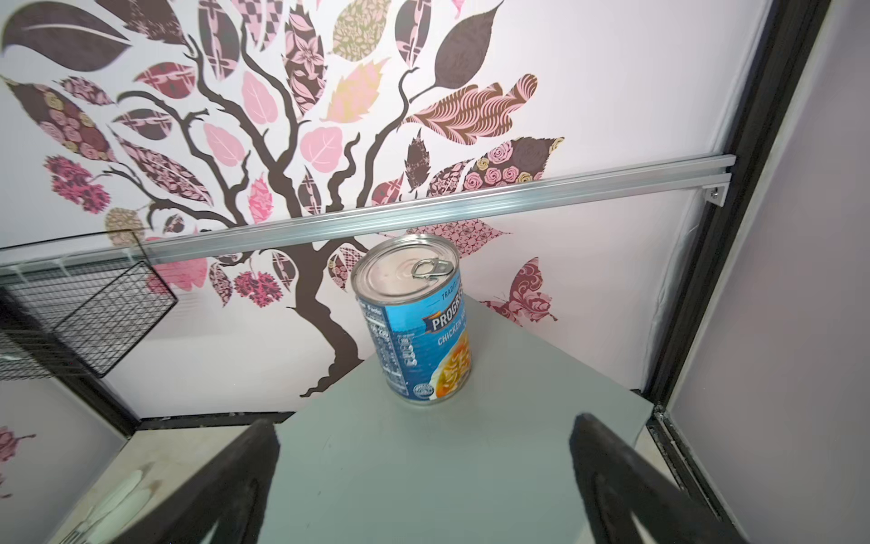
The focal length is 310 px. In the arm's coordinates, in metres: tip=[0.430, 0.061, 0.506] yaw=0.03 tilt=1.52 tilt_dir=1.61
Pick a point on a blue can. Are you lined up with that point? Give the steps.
Blue can: at (419, 330)
Where the gripper would land if lowered straight down: below the image
Offset right in the image ≈ -0.010 m
Offset up in the image ≈ 0.107 m
Image right, in the arm's axes = (cos(yaw), sin(yaw)) = (cos(0.03), sin(0.03)) = (1.000, 0.030)
Image up, in the arm's axes = (-sin(yaw), cos(yaw)) = (-0.030, 1.000)
Move = offset right × image right + offset up × image up = -0.010 × (1.000, 0.030) + 0.107 × (-0.030, 1.000) = (-0.013, 0.107) m
Target = tip + move = (0.430, 0.061) + (-0.013, 0.107) = (0.417, 0.168) m
Length of the move = √((-0.013)² + 0.107²) = 0.108 m
Lined up (within 0.02 m)? 0.108 ≥ 0.02, so no
